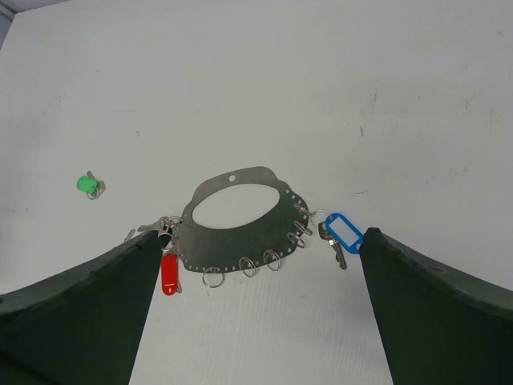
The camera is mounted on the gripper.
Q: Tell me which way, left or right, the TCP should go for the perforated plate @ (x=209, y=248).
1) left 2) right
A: 1)
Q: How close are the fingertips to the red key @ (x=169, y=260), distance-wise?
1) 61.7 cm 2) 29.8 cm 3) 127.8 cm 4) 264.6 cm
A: 2)
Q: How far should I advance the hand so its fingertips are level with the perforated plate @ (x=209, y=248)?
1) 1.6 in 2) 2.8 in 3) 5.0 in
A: 3)
